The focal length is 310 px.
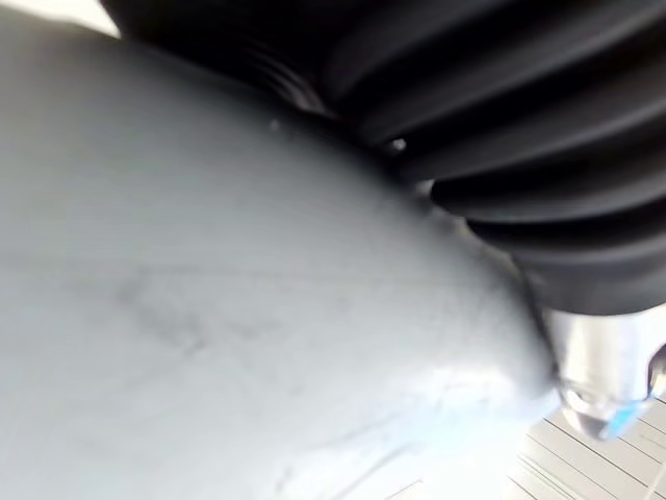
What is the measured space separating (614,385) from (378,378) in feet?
0.237

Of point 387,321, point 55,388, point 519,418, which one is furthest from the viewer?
point 519,418

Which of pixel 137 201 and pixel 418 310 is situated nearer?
pixel 137 201

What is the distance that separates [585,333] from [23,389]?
109 millimetres

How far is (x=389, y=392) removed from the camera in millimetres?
69

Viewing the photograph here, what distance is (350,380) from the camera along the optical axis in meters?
0.064

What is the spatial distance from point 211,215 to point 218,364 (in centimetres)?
2.5

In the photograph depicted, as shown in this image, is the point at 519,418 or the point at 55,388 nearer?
the point at 55,388

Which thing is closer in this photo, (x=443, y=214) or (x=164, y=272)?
(x=164, y=272)

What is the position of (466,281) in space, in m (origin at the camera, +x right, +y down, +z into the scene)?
(0.031, 0.006, 0.079)

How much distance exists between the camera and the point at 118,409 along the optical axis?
1.83 inches

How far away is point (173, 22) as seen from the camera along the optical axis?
55mm

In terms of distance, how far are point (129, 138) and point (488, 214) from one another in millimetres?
66

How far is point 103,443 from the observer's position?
0.150ft

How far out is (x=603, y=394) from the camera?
0.091 metres

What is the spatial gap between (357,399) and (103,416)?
4.3 cm

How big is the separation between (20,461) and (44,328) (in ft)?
0.058

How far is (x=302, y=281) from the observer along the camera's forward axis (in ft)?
0.193

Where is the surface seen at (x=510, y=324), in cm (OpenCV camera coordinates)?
(4.6, 1.8, 8.5)

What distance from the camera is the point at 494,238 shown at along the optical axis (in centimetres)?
7.1

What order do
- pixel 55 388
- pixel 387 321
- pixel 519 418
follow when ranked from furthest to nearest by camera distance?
1. pixel 519 418
2. pixel 387 321
3. pixel 55 388

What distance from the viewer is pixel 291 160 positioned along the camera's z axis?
0.197ft

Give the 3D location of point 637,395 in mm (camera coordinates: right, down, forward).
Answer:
(83, 38, 87)
